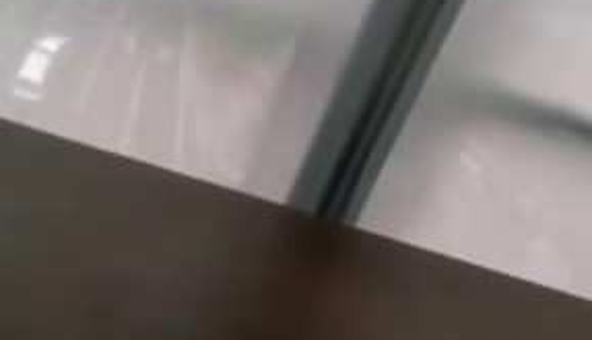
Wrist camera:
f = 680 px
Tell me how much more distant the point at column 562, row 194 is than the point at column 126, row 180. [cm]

33.1 cm.

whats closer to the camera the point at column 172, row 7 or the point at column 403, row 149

The point at column 172, row 7.

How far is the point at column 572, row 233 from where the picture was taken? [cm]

93.9 cm.

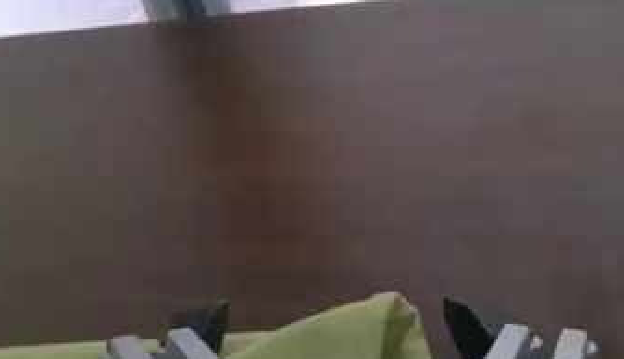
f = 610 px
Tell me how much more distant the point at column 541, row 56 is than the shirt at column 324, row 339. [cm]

12.7 cm.

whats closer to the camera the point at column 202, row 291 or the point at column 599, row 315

The point at column 599, row 315.

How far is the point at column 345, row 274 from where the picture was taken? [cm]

27.4 cm.

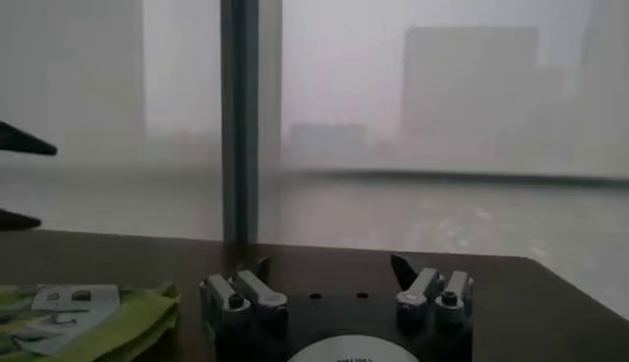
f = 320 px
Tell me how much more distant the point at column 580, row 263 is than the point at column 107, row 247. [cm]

14.9 cm.

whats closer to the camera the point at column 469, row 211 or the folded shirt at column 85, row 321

The folded shirt at column 85, row 321.

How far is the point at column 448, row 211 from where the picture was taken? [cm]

83.4 cm.

